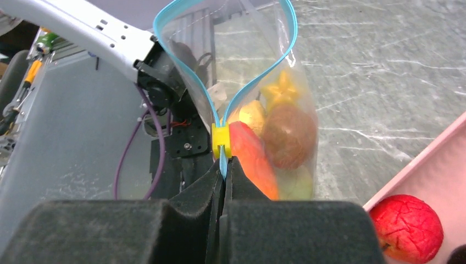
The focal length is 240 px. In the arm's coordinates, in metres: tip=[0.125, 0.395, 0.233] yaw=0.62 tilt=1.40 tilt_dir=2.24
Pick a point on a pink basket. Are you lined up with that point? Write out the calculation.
Pink basket: at (431, 179)
Going straight down, the gripper lands at: (276, 220)
Gap right in the image ≈ 0.202 m
Gap up in the image ≈ 0.040 m
Image right, in the arm's axes = (cos(yaw), sin(yaw)) = (cos(0.62), sin(0.62)) = (0.814, 0.581)
Image up, in the arm's axes = (-sin(yaw), cos(yaw)) = (-0.581, 0.814)
Move = gap right × image right + gap up × image up = 0.202 × (0.814, 0.581) + 0.040 × (-0.581, 0.814) = (0.141, 0.150) m
Target = tip + move = (0.125, 0.395) + (0.141, 0.150) = (0.266, 0.545) m
Distance to move = √(0.141² + 0.150²) = 0.206 m
Lined up (within 0.02 m)? 0.206 ≥ 0.02, so no
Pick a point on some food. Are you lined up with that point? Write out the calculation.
Food: at (405, 218)
Going straight down, the gripper lands at: (276, 220)
Gap right in the image ≈ 0.137 m
Gap up in the image ≈ -0.016 m
Image right, in the arm's axes = (cos(yaw), sin(yaw)) = (cos(0.62), sin(0.62)) = (0.814, 0.581)
Image up, in the arm's axes = (-sin(yaw), cos(yaw)) = (-0.581, 0.814)
Move = gap right × image right + gap up × image up = 0.137 × (0.814, 0.581) + (-0.016) × (-0.581, 0.814) = (0.121, 0.067) m
Target = tip + move = (0.125, 0.395) + (0.121, 0.067) = (0.246, 0.462) m
Distance to move = √(0.121² + 0.067²) = 0.138 m
Lined up (within 0.02 m)? 0.138 ≥ 0.02, so no
